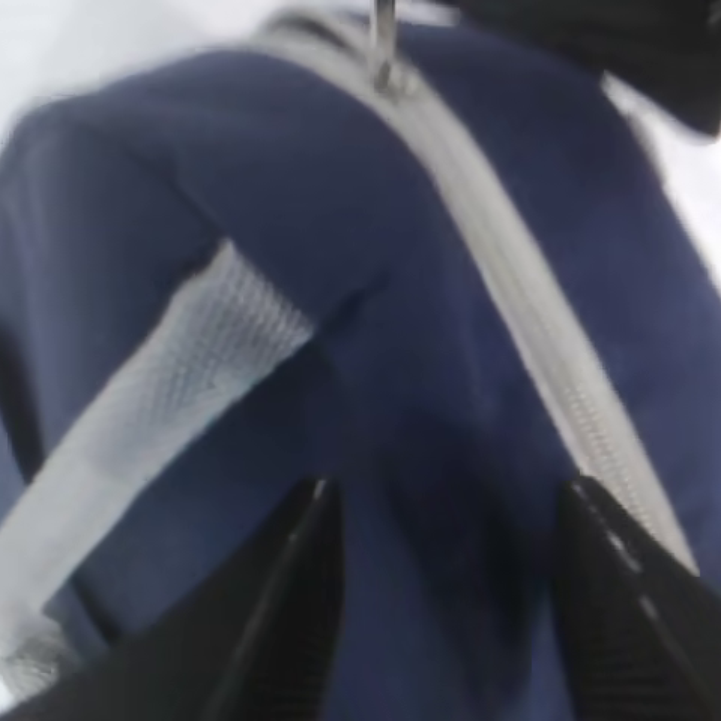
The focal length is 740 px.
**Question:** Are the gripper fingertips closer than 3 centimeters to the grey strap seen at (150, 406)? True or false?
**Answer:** False

